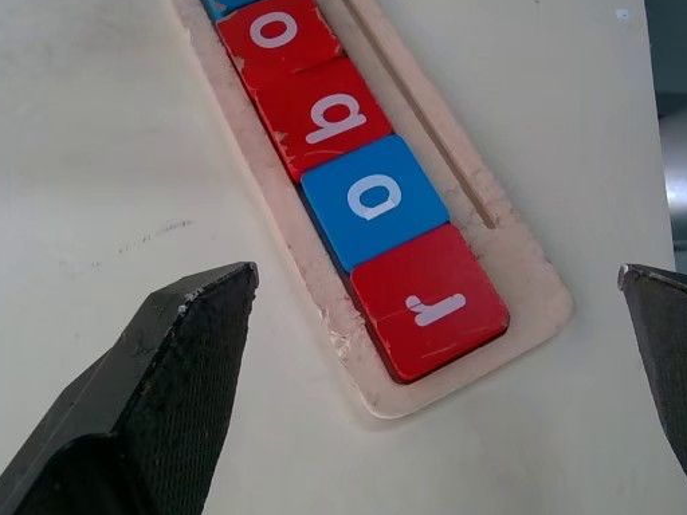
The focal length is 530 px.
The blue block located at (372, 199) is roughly 3.1 cm across.
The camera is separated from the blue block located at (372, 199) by 14.0 cm.
